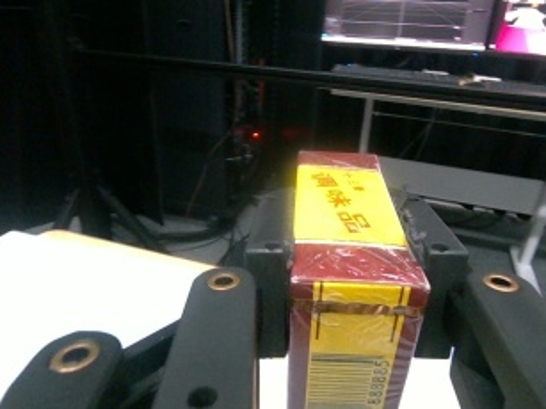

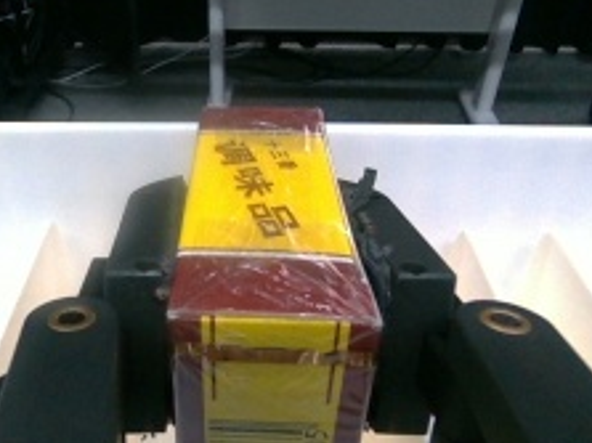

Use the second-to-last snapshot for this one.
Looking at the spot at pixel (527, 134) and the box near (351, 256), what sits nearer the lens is the box near (351, 256).
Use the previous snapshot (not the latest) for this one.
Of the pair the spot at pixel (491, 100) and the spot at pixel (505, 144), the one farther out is the spot at pixel (505, 144).
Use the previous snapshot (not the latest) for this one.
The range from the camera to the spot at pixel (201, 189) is 1.76m.
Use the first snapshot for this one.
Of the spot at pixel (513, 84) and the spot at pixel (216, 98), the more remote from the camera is the spot at pixel (216, 98).
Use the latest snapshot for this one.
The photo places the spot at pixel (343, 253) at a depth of 0.07m.
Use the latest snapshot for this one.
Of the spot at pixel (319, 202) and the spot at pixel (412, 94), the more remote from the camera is the spot at pixel (412, 94).
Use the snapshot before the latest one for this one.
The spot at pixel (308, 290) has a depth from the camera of 0.07m.
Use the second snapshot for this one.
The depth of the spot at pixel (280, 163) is 0.08m.
